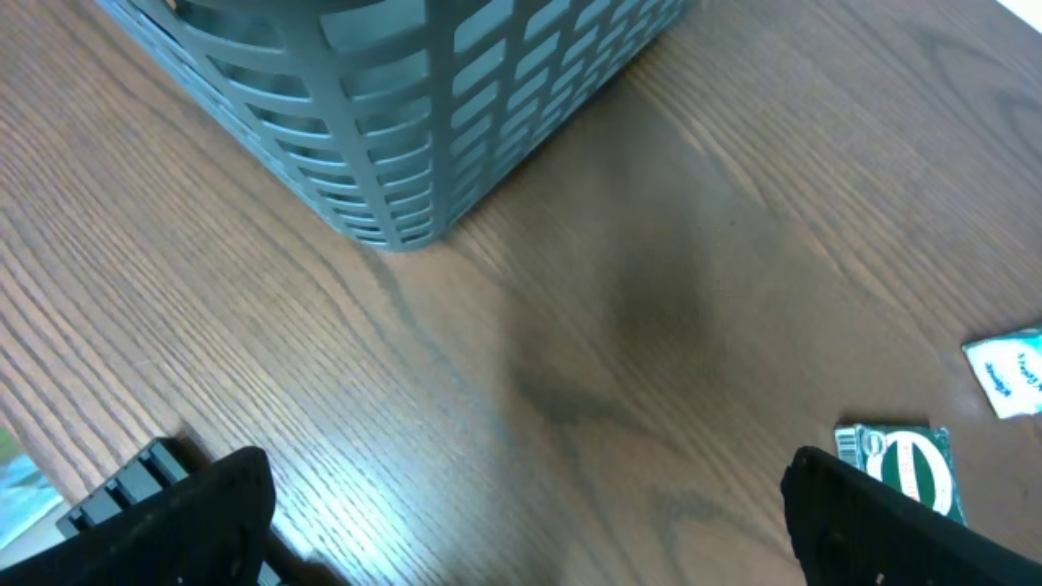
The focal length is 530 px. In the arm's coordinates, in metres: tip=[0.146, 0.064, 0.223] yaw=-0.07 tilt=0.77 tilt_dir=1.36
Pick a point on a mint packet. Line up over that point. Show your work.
Mint packet: at (1003, 357)
Spot straight below the gripper: (470, 467)
Offset right in the picture ≈ 0.358 m
Offset up in the picture ≈ 0.073 m
Picture right, in the arm's axes = (cos(yaw), sin(yaw)) = (cos(-0.07), sin(-0.07)) = (0.998, -0.070)
Picture up, in the arm's axes = (-sin(yaw), cos(yaw)) = (0.070, 0.998)
Move = offset right * picture right + offset up * picture up = 0.358 * (0.998, -0.070) + 0.073 * (0.070, 0.998) = (0.362, 0.048) m
Goal = tip + move = (0.146, 0.064) + (0.362, 0.048) = (0.508, 0.112) m
Distance to move = sqrt(0.362^2 + 0.048^2) = 0.365 m
Lined up before the move (within 0.02 m)? 0.365 >= 0.02, so no
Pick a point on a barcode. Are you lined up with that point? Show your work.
Barcode: at (844, 433)
Spot straight below the gripper: (470, 467)
Offset right in the picture ≈ 0.238 m
Offset up in the picture ≈ 0.022 m
Picture right, in the arm's axes = (cos(yaw), sin(yaw)) = (cos(-0.07), sin(-0.07)) = (0.998, -0.070)
Picture up, in the arm's axes = (-sin(yaw), cos(yaw)) = (0.070, 0.998)
Move = offset right * picture right + offset up * picture up = 0.238 * (0.998, -0.070) + 0.022 * (0.070, 0.998) = (0.239, 0.005) m
Goal = tip + move = (0.146, 0.064) + (0.239, 0.005) = (0.385, 0.069) m
Distance to move = sqrt(0.239^2 + 0.005^2) = 0.239 m
Lined up (within 0.02 m)? 0.239 >= 0.02, so no
